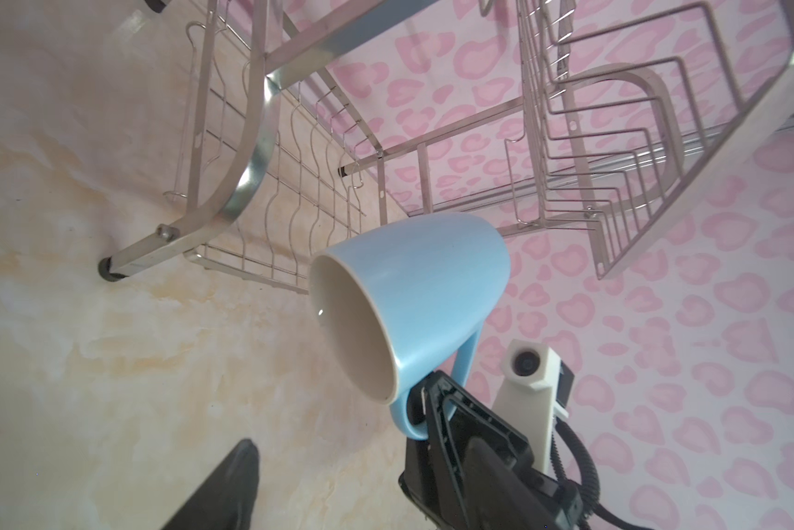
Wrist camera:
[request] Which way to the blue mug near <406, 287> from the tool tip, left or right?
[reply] To grasp the blue mug near <406, 287>, the jaws have to slide right.
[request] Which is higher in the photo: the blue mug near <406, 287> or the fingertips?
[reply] The blue mug near <406, 287> is higher in the photo.
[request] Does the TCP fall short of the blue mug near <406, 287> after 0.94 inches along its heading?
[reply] yes
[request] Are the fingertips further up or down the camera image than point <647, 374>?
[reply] In the camera image, the fingertips appear further down.
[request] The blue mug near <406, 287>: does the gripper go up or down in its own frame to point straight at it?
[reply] In the end effector's frame, the vertical direction toward the blue mug near <406, 287> is up.
